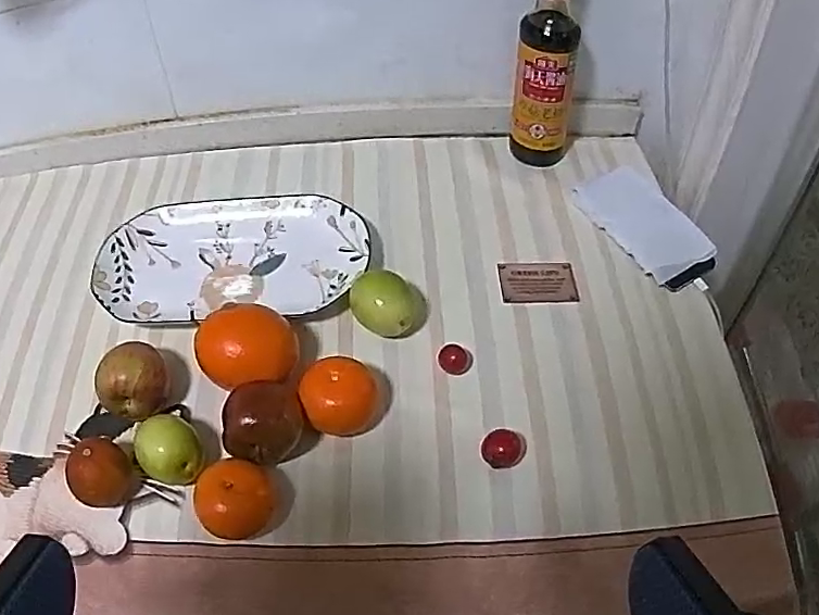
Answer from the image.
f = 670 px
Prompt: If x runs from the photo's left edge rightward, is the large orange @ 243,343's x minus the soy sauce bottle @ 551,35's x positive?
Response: No.

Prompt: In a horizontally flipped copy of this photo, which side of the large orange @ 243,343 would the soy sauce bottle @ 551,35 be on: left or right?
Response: Left.

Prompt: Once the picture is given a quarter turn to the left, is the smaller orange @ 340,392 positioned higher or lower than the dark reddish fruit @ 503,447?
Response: Lower.

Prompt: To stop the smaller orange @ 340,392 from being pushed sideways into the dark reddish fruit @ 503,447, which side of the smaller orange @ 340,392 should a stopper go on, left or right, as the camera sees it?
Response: Right.

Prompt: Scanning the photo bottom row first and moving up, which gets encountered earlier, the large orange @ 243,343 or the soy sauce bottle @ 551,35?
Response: The large orange.

